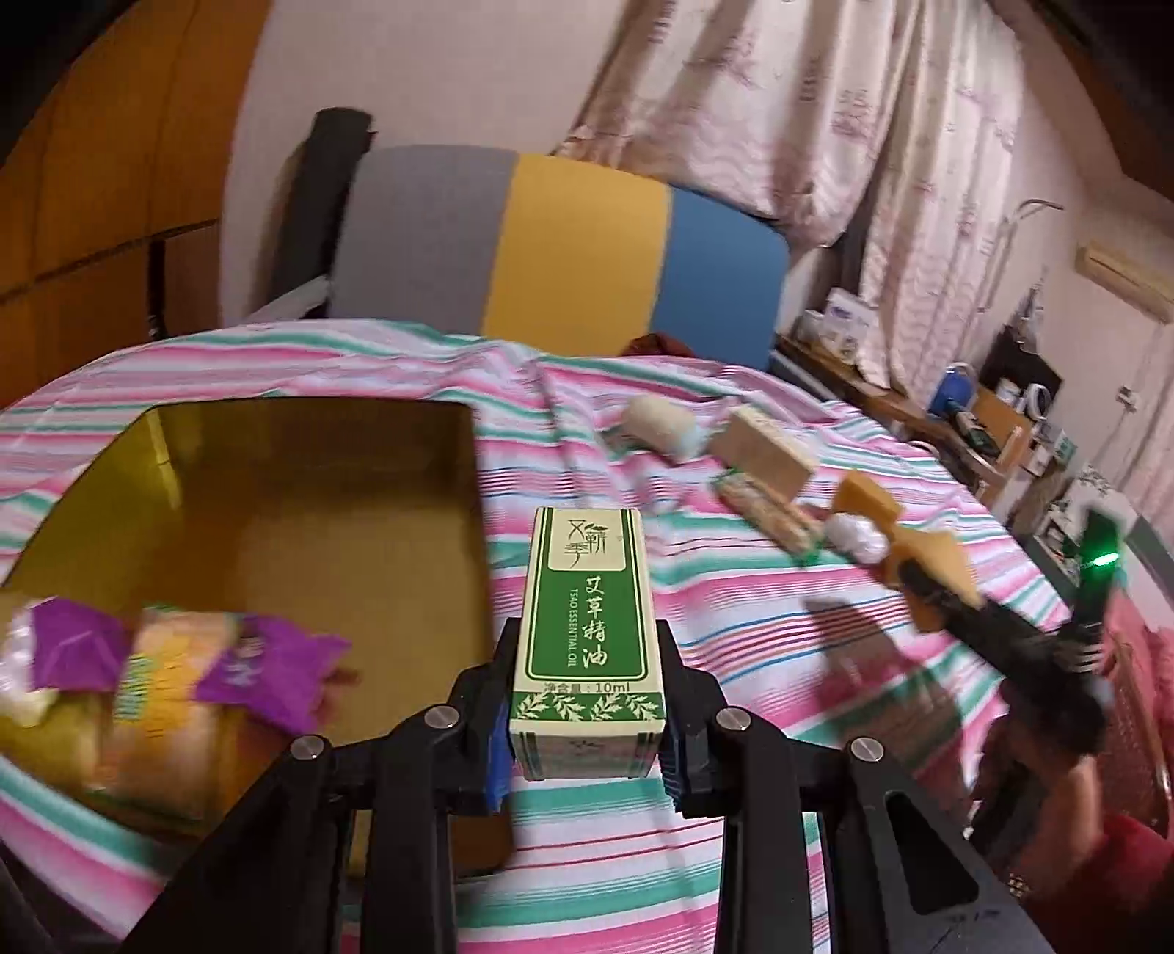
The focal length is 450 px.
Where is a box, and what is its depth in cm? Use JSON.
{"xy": [588, 693], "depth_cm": 8.4}
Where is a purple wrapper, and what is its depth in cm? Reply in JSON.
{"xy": [303, 660], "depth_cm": 14.8}
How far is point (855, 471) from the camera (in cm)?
37.8
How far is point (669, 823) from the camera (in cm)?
14.8
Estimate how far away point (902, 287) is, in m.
1.062
